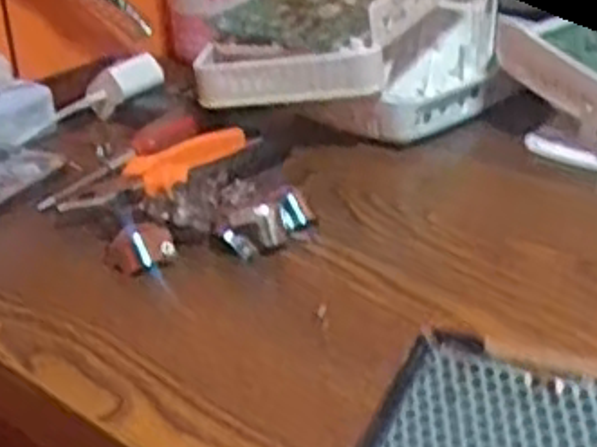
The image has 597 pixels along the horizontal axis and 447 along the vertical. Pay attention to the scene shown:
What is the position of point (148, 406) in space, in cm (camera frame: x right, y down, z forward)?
(-6.1, 7.4, 41.4)

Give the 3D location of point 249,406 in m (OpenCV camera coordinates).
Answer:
(-0.020, 0.074, 0.418)

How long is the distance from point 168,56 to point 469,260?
33.1cm

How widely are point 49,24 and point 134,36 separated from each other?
6.4cm

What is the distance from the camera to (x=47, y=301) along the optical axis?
1.579 ft

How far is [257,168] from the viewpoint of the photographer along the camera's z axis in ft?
1.95

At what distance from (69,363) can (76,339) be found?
0.02 meters

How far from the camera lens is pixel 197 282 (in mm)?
499

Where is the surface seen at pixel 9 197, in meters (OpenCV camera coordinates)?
(-0.158, -0.015, 0.559)

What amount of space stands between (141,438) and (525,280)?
206mm

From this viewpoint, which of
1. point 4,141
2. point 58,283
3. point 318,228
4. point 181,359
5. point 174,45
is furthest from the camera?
point 174,45

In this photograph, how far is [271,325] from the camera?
46.6cm

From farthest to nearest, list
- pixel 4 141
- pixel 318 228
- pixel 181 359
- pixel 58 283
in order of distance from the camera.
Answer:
pixel 4 141 > pixel 318 228 > pixel 58 283 > pixel 181 359

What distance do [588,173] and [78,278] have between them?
29.2 centimetres

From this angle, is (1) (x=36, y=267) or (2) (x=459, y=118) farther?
(2) (x=459, y=118)

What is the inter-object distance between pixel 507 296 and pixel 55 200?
240mm

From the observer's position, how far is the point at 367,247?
20.89 inches

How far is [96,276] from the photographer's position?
1.634 feet

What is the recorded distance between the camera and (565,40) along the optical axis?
0.66 m

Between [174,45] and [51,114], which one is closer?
[51,114]

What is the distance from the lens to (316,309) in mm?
476

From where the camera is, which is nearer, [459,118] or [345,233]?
[345,233]

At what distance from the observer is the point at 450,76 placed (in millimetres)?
664
